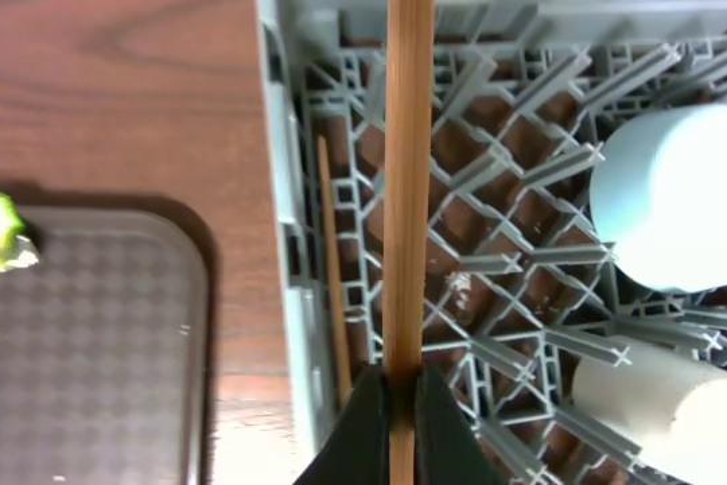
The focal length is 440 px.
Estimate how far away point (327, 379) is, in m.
0.250
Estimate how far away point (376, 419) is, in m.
0.070
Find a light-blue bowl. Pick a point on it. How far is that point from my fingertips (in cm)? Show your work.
Where the fingertips would meet: pixel (390, 401), depth ~ 9.5 cm
Light-blue bowl: pixel (699, 196), depth ~ 22.9 cm
Ahead = object depth - fingertip depth = 22.9 - 9.5 = 13.4 cm
Right of the fingertips ~ 16.3 cm
Down from the fingertips ~ -5.8 cm
Distance = sqrt(ahead**2 + right**2 + down**2) = sqrt(13.4**2 + 16.3**2 + (-5.8)**2) = 21.9 cm
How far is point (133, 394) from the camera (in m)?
0.276
